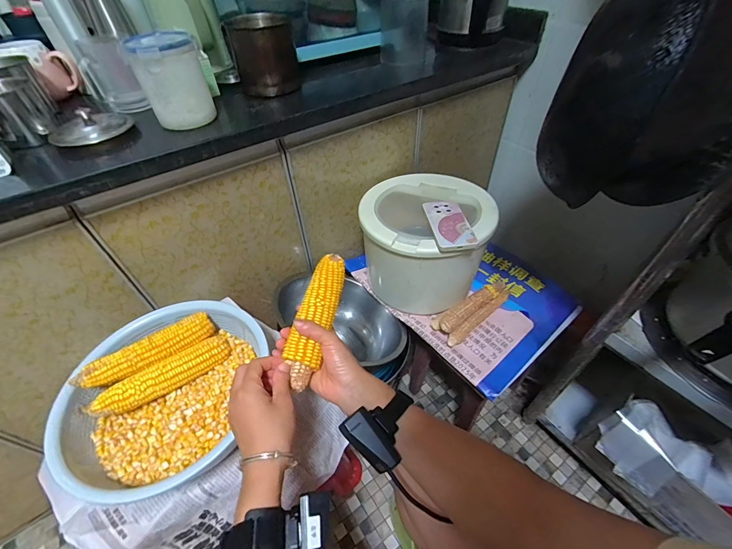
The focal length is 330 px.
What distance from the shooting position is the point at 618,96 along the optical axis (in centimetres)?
36.9

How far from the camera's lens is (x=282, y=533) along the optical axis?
296 millimetres

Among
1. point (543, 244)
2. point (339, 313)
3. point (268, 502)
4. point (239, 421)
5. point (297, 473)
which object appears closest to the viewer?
point (268, 502)

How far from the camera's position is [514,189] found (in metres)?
1.093

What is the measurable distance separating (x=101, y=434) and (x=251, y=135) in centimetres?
50.9

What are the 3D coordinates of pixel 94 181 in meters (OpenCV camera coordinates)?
(-0.375, -0.129, 0.453)

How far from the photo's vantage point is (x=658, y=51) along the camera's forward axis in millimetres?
324

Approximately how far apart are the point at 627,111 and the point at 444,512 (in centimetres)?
48.9

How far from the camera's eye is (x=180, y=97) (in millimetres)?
511

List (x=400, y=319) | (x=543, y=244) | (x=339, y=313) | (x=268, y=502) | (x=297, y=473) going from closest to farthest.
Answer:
1. (x=268, y=502)
2. (x=297, y=473)
3. (x=400, y=319)
4. (x=339, y=313)
5. (x=543, y=244)

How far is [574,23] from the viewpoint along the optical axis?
0.725 m

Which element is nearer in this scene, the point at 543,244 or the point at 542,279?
the point at 542,279

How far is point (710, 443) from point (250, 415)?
92.1 centimetres

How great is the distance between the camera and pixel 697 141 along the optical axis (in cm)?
33.5

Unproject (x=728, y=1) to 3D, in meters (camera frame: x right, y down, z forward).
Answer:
(0.321, -0.242, 0.290)

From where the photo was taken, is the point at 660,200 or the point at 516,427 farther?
the point at 516,427

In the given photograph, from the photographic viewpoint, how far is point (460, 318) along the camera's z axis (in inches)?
27.65

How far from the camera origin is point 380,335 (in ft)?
2.552

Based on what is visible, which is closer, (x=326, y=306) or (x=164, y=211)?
(x=326, y=306)

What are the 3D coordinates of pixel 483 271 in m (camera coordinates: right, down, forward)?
(0.305, -0.008, 0.849)

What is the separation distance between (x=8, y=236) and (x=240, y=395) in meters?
0.421

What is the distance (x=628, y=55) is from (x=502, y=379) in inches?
21.37

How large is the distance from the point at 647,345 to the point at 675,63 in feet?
1.540
